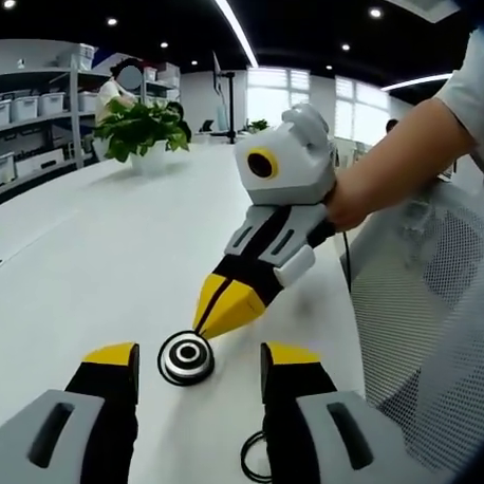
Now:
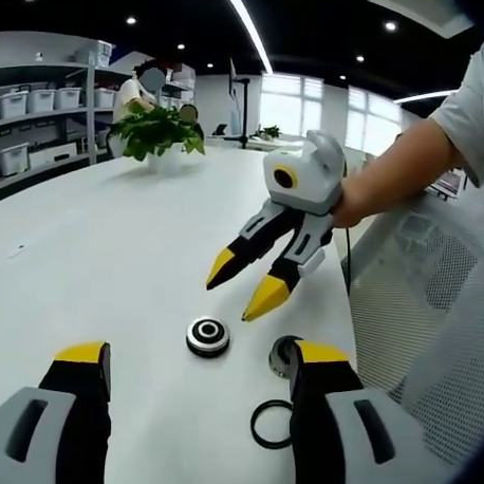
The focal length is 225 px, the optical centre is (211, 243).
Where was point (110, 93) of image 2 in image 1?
[94, 96]
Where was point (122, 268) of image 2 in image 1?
[97, 281]
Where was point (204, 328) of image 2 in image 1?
[183, 350]
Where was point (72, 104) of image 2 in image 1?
[56, 109]
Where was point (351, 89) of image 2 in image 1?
[338, 79]
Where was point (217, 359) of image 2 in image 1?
[199, 386]
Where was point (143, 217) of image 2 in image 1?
[123, 221]
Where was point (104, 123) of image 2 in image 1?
[88, 126]
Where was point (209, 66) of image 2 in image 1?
[194, 63]
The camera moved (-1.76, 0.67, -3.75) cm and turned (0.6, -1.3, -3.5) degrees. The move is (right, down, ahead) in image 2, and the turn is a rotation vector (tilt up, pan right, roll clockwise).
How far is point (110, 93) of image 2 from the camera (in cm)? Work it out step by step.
Same point in image 1: (94, 96)
Lens distortion: too large to triangulate
Estimated depth ≈ 205.4 cm
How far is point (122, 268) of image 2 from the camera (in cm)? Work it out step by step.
Same point in image 1: (97, 281)
Lens distortion: too large to triangulate
Estimated depth ≈ 31.5 cm
